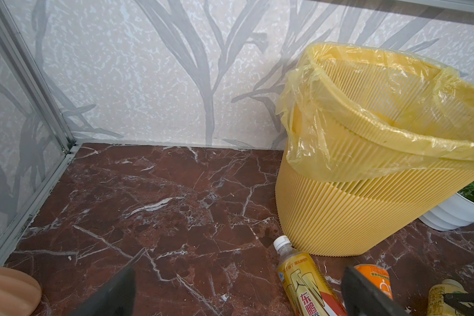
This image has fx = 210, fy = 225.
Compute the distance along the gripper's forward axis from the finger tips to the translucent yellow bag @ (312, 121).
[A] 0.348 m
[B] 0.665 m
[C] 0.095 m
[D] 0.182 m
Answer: D
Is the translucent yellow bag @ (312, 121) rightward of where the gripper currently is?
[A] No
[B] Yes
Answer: B
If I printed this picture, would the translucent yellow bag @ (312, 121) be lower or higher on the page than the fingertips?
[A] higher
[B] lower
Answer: A
